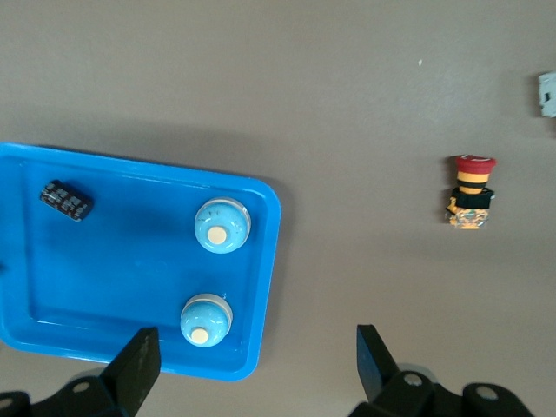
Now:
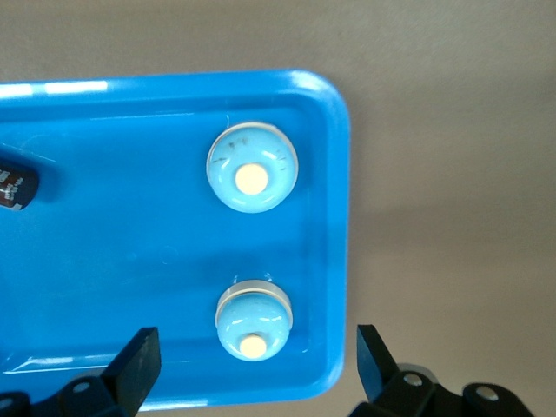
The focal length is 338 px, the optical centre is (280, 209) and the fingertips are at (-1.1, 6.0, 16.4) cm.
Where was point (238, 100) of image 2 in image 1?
[220, 187]
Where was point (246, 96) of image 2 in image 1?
[224, 187]
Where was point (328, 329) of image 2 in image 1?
[251, 336]
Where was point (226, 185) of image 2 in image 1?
[202, 234]
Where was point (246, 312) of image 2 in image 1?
[201, 313]
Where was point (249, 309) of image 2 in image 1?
[203, 311]
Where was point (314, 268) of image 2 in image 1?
[249, 295]
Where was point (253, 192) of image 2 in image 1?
[217, 242]
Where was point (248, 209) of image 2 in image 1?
[213, 250]
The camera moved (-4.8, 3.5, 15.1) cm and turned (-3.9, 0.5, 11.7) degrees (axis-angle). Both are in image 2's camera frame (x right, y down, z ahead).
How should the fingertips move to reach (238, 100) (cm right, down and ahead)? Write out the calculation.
In image 1: (220, 187)
Lens distortion: small
With the camera's turn undone = (220, 187) rotated by (3.9, -0.5, -11.7) degrees = (211, 177)
Shift in y = 177 - 100 = 77 px
Pixels from centre = 177 - 209 = -32 px
Depth = (focal length * move down - pixels from centre * move ahead) / shift = (338 * 3.5 - (-32) * 15.1) / 77 = (1183 - (-483.2)) / 77 = 1666.2 / 77 = 21.6 cm
Right of the camera = (x - centre x) * depth / focal length = (238 - 280) * 21.6 / 338 = -2.7 cm
Down from the camera = (y - centre y) * depth / focal length = (100 - 209) * 21.6 / 338 = -7.0 cm
From the fingertips = (right, down, depth) - fingertips = (-2.7, -7.0, 21.6) - (-1.1, 6.0, 16.4) = (-1.6, -13.0, 5.2) cm
Between the fingers? no
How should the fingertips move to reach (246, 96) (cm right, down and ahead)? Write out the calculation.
In image 1: (224, 187)
Lens distortion: small
With the camera's turn undone = (224, 187) rotated by (3.9, -0.5, -11.7) degrees = (215, 176)
Shift in y = 176 - 96 = 80 px
Pixels from centre = 176 - 209 = -33 px
Depth = (focal length * move down - pixels from centre * move ahead) / shift = (338 * 3.5 - (-33) * 15.1) / 80 = (1183 - (-498.3)) / 80 = 1681.3 / 80 = 21.0 cm
Right of the camera = (x - centre x) * depth / focal length = (246 - 280) * 21.0 / 338 = -2.1 cm
Down from the camera = (y - centre y) * depth / focal length = (96 - 209) * 21.0 / 338 = -7.0 cm
From the fingertips = (right, down, depth) - fingertips = (-2.1, -7.0, 21.0) - (-1.1, 6.0, 16.4) = (-1.0, -13.0, 4.6) cm
Between the fingers? no
